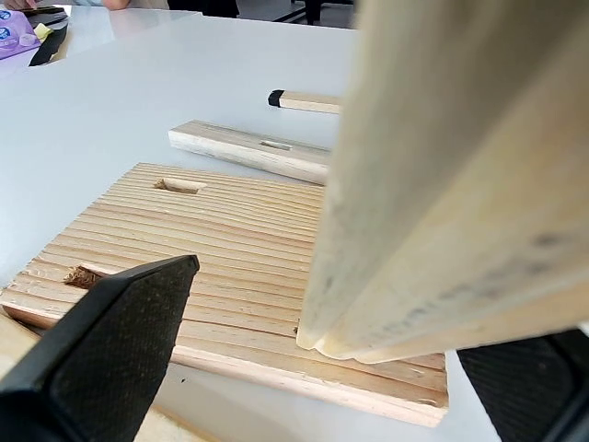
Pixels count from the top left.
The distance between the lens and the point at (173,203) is 19 centimetres.
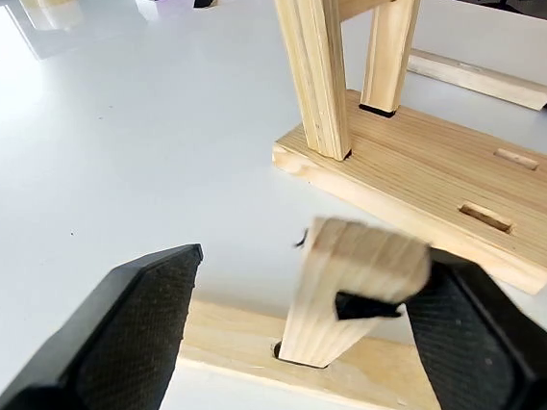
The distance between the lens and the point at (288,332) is 10 centimetres.
